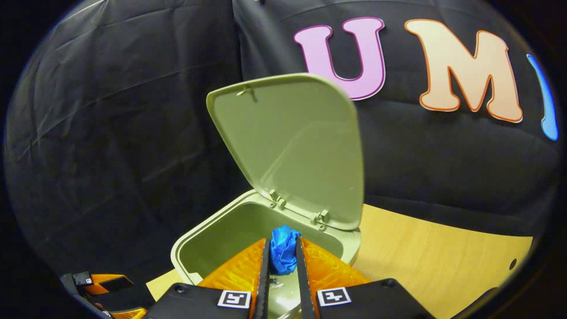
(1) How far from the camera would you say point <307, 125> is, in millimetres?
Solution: Its depth is about 148mm.
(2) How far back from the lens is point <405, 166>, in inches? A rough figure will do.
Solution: Roughly 22in.
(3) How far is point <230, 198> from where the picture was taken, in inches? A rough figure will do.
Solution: Estimated at 41in.
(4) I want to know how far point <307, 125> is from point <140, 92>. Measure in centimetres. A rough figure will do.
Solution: About 95cm.
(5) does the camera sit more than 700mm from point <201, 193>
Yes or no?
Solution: yes
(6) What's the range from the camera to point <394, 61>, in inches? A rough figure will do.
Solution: That's 17in.
